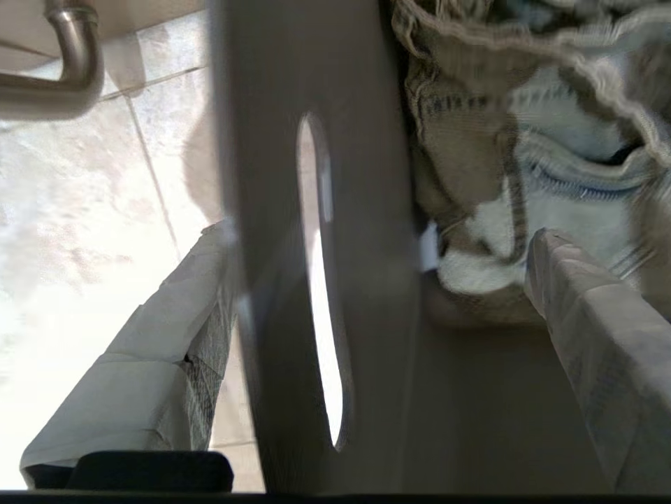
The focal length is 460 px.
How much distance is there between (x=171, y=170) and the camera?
424 mm

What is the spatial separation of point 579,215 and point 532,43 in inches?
4.44

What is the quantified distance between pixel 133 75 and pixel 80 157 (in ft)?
0.314

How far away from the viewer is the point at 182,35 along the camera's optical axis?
398mm

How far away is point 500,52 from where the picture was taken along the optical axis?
0.700ft

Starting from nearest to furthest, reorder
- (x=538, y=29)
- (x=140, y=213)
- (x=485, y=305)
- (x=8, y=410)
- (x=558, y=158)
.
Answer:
(x=538, y=29)
(x=558, y=158)
(x=485, y=305)
(x=140, y=213)
(x=8, y=410)

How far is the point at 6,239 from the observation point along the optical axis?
0.474m

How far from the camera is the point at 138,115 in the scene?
42.0 centimetres

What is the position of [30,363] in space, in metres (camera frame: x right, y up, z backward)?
(-0.337, -0.123, -0.501)

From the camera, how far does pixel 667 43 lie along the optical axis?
0.185 m

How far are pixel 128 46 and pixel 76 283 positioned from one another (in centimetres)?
23.7

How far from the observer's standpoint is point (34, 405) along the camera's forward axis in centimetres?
51.3

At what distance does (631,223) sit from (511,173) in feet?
0.266

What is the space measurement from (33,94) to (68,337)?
0.283 metres

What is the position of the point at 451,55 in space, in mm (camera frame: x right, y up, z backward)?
(58, 99, -228)

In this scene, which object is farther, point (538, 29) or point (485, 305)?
point (485, 305)

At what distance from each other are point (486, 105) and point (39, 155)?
16.57 inches

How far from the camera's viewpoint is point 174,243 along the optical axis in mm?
438

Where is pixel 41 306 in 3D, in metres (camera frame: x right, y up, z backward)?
(-0.312, -0.058, -0.483)

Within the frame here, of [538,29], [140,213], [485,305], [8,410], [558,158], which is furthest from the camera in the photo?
[8,410]

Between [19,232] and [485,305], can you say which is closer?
[485,305]

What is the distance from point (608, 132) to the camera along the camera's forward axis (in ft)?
0.791

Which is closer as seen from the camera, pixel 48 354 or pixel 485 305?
pixel 485 305
